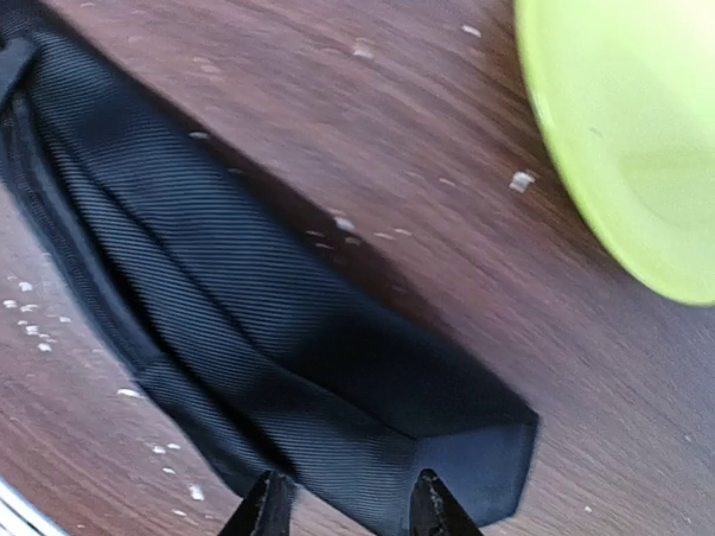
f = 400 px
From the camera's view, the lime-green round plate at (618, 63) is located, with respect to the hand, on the right.
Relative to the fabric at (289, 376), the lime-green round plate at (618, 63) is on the right in the image.
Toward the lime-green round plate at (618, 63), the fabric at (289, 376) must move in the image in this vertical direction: up.
